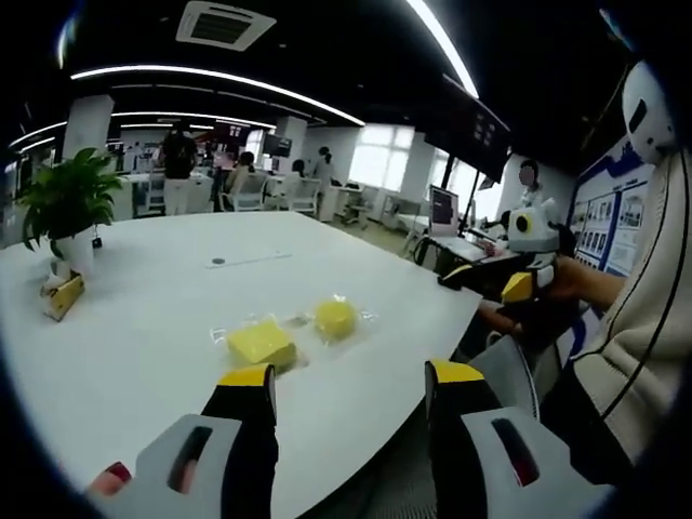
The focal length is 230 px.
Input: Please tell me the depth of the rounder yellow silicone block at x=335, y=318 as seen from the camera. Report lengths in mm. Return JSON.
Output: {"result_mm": 417}
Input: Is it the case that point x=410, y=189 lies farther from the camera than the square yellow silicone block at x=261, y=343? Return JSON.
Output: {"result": true}
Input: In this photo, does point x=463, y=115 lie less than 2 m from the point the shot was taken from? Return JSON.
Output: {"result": true}
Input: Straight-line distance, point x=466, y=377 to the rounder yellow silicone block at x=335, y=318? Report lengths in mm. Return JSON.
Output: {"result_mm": 354}
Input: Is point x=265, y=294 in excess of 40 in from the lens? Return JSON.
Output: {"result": false}
